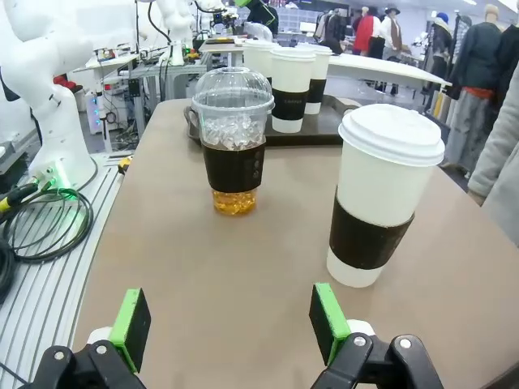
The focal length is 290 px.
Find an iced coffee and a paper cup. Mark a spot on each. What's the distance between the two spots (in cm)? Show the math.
Iced coffee: pixel (233, 149), depth ~ 31.2 cm
Paper cup: pixel (381, 195), depth ~ 21.3 cm
Gap in the image plane ~ 13.2 cm
Depth gap = 31.2 - 21.3 = 9.9 cm
Distance = sqrt(gap in the image plane**2 + depth gap**2) = sqrt(13.2**2 + 9.9**2) = 16.5 cm
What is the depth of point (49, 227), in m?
0.537
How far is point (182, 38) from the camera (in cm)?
203.8
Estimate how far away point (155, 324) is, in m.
0.242
